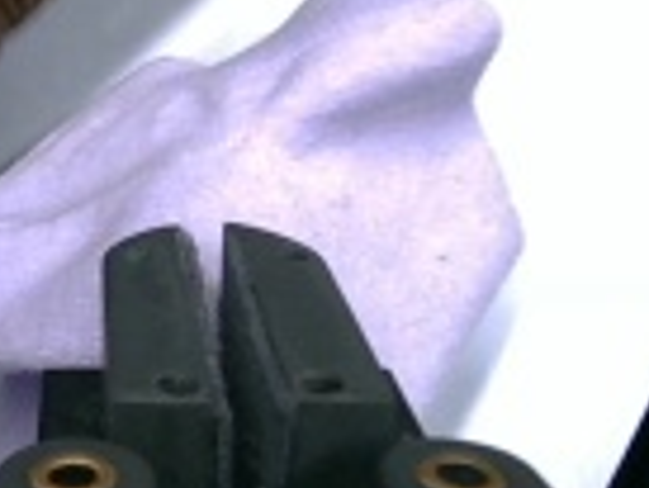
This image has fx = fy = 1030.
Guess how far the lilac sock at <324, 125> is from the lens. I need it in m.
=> 0.146
